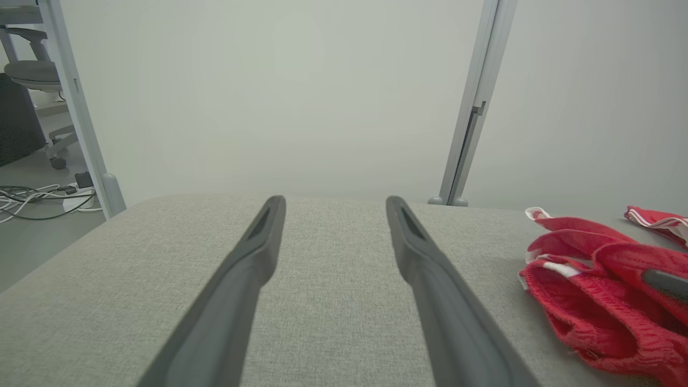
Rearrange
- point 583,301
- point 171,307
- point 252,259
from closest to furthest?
1. point 252,259
2. point 583,301
3. point 171,307

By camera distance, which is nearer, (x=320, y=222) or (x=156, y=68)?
(x=320, y=222)

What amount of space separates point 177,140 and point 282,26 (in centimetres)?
41.8

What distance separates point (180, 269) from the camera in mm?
279

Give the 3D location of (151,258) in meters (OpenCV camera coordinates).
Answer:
(-0.216, 0.083, 0.294)

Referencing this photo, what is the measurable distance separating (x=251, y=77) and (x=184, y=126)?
234 millimetres

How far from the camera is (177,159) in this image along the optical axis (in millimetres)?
744

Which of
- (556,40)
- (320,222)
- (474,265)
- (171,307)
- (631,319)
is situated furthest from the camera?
(556,40)

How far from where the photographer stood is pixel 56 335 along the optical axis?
0.204 meters

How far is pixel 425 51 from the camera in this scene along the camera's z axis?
0.592 metres

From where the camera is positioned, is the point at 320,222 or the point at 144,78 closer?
the point at 320,222

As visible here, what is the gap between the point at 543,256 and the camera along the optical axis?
24.0cm

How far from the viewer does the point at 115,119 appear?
0.702 meters

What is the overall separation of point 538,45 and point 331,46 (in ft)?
1.526

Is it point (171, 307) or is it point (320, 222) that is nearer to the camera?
point (171, 307)

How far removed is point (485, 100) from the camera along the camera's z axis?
24.89 inches

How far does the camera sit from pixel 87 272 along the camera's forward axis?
273mm

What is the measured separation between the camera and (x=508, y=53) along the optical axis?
58.5cm

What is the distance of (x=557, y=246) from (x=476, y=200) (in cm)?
53.8

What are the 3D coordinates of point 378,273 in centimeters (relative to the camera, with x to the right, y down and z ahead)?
(3.8, 9.4, 28.0)

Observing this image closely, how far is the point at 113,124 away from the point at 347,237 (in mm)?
775

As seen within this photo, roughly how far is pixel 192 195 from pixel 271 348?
36.1 cm

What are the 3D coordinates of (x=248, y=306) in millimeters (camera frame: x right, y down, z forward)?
(-24, 31, 68)
